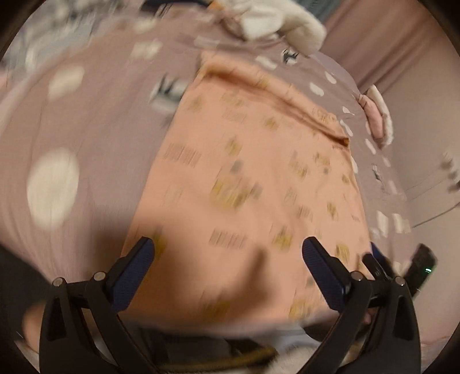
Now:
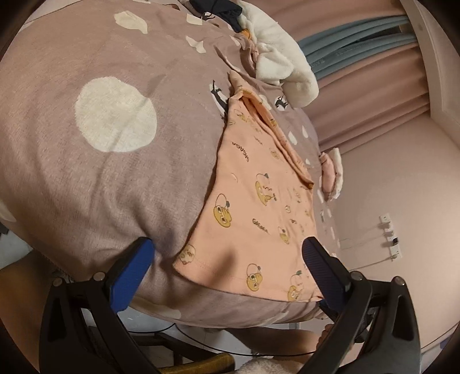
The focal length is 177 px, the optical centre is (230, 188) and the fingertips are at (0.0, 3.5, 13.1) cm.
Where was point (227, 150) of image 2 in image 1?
[161, 162]
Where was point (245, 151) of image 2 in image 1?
[196, 149]
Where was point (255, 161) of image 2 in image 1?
[219, 154]
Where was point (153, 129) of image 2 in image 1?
[75, 188]
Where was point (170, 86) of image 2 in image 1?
[94, 127]
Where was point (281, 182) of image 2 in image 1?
[281, 160]
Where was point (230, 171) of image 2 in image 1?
[161, 192]
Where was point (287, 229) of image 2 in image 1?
[290, 227]
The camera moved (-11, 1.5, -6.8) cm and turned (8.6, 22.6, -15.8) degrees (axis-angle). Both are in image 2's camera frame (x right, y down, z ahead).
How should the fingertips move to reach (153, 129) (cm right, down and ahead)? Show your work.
In image 1: (75, 188)
Lens distortion: too large to triangulate
Depth ≈ 12.1 cm
Right of the camera ≈ -5.9 cm
Down from the camera ≈ -4.5 cm
From the fingertips = (right, down, depth) - fingertips = (-5.9, -4.5, 12.1) - (0.0, 3.5, 13.1) = (-5.9, -8.0, -1.0) cm
If I closed now, would that point be between the fingertips? no
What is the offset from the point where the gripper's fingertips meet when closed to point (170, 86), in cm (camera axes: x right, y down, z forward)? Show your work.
In image 1: (94, 127)
Lens distortion: too large to triangulate
Depth ≈ 15.8 cm
Right of the camera ≈ -6.5 cm
Down from the camera ≈ -10.9 cm
From the fingertips = (right, down, depth) - fingertips = (-6.5, -10.9, 15.8) - (0.0, 3.5, 13.1) = (-6.5, -14.4, 2.7) cm
If I closed now, would that point be between the fingertips? no
